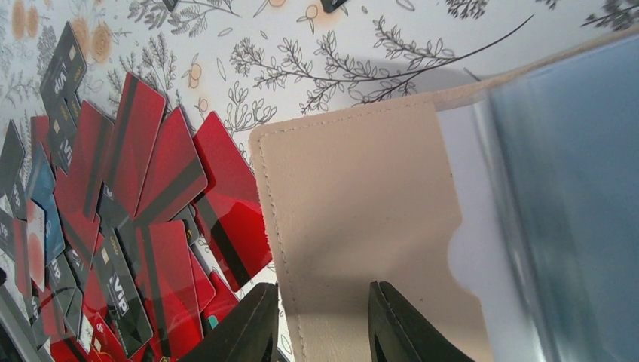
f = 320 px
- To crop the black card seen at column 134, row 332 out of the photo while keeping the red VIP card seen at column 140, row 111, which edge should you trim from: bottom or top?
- Bottom.
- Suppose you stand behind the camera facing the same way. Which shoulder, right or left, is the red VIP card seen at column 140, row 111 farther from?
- Right.
